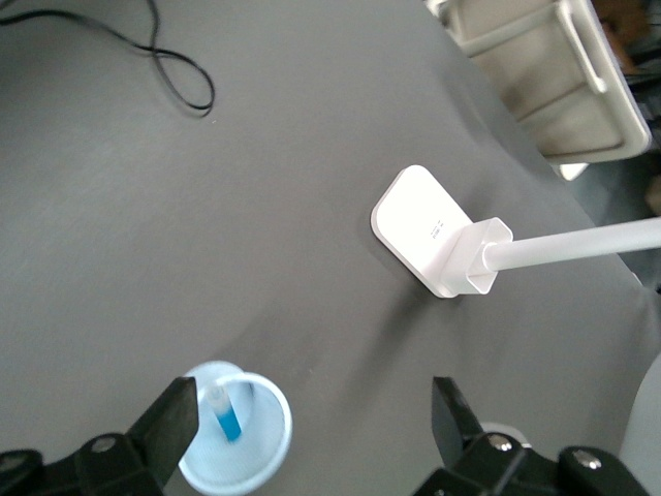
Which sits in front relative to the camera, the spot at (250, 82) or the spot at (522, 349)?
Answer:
The spot at (250, 82)
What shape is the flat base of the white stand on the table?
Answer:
A rounded rectangle
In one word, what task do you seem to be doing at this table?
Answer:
Tidying
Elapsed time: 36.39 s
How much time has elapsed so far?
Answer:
36.39 s
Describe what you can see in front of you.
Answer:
A grey tabletop holds a white stand with a flat base and a long arm, along with a white cup-like container that has a small blue and clear item in it. A black cable lies at the upper left, and a pale plastic bin sits beyond the table's edge at the upper right. Two black gripper fingers show at the bottom of the view.
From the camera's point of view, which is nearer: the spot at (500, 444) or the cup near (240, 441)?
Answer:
The spot at (500, 444)
